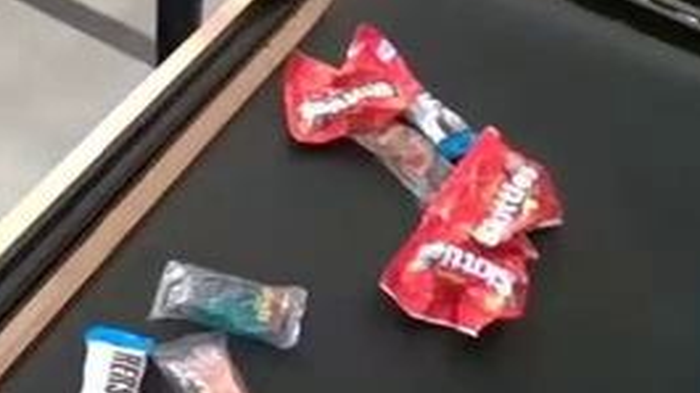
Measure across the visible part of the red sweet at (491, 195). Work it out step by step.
Real size: about 5.7 cm
Edges: (455, 169), (536, 228)
Apparent size = sqrt((536 - 455)^2 + (228 - 169)^2) = 100 px
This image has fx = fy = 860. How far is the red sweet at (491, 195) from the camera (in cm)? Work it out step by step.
Depth = focal length * real size / apparent size = 860 * 5.7 / 100 = 49.0 cm
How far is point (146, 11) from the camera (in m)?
1.867
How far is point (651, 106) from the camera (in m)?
0.557
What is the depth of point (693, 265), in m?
0.491
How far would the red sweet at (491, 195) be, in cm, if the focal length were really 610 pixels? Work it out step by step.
Depth = focal length * real size / apparent size = 610 * 5.7 / 100 = 34.8 cm
